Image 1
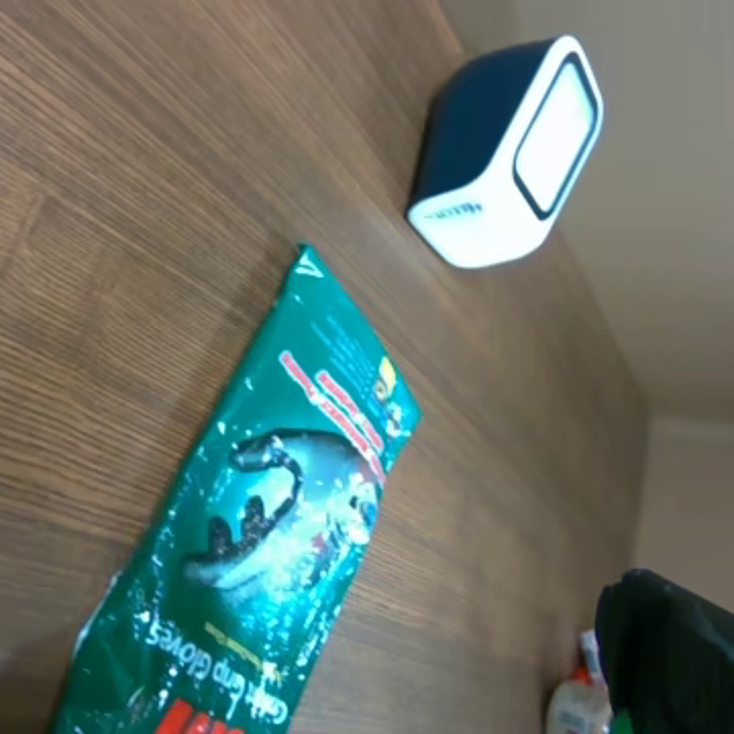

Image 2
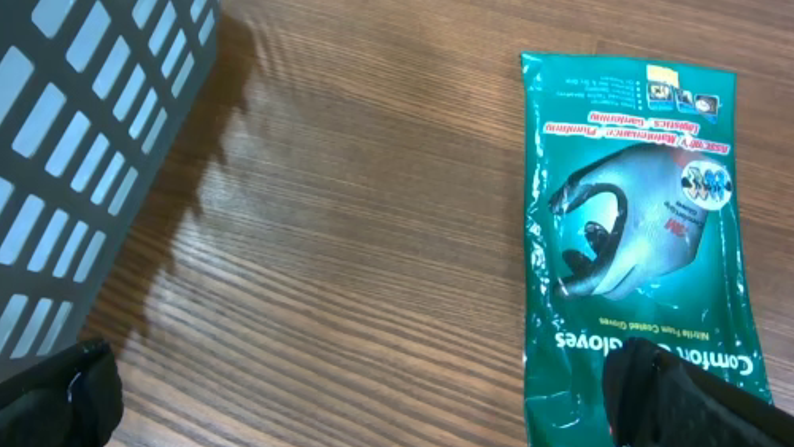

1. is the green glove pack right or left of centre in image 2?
right
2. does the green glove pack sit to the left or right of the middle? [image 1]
left
